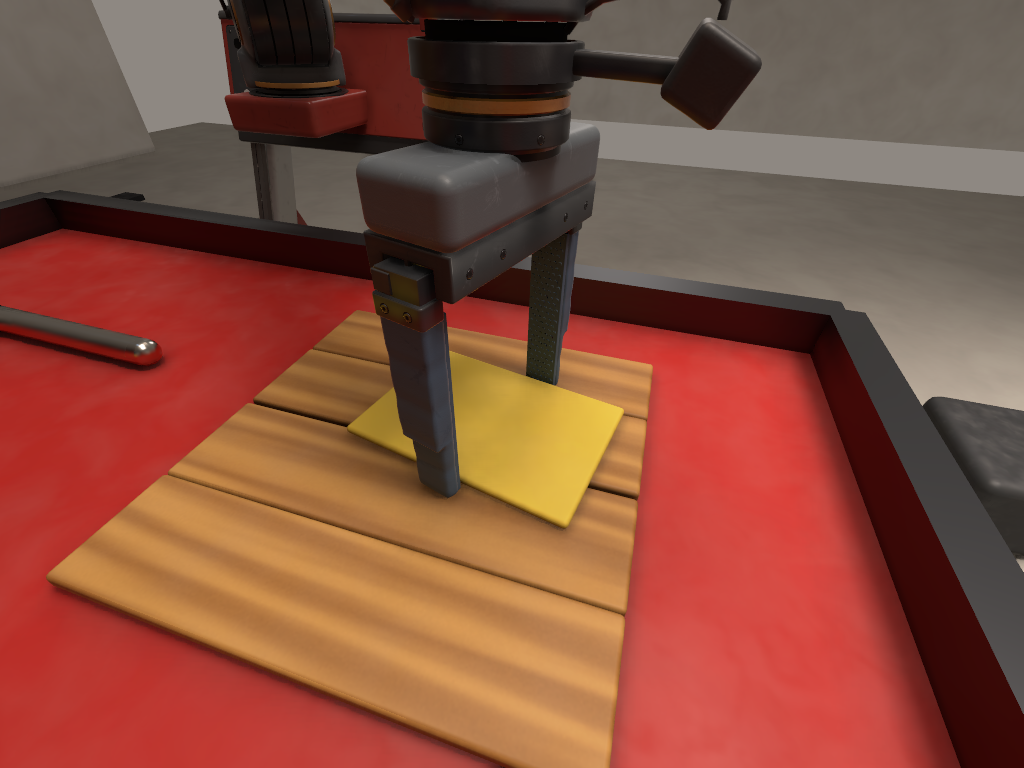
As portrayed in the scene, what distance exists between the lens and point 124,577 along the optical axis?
8.82 inches

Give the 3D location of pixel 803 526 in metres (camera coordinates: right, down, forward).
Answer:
(0.172, 0.084, 0.266)

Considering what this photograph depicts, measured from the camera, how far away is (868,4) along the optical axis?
462.7 cm

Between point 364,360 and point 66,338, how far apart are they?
0.820 ft

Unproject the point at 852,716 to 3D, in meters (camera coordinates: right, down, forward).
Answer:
(0.145, 0.142, 0.193)

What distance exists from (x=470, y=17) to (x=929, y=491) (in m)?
0.306

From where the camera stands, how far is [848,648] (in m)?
0.214

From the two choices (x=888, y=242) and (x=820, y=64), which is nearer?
(x=888, y=242)

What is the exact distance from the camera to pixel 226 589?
22.0 centimetres

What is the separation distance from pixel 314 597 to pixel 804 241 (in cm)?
328.3

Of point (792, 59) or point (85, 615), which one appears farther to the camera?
point (792, 59)

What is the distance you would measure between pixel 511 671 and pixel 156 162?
5.195 metres

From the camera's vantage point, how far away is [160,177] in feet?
11.588

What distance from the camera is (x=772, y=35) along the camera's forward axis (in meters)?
4.974

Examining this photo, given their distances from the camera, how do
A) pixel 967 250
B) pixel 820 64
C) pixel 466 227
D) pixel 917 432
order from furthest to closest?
pixel 820 64 > pixel 967 250 > pixel 917 432 > pixel 466 227

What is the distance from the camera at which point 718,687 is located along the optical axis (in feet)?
0.658

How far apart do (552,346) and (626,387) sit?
71mm

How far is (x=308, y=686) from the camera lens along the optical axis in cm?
19.3

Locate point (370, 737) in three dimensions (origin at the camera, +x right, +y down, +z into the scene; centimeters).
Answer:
(-5.8, 14.4, 18.4)

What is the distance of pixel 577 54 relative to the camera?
16.6cm

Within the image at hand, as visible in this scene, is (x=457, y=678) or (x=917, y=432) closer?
(x=457, y=678)

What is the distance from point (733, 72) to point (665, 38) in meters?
6.659

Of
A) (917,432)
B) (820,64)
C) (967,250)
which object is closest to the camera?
(917,432)
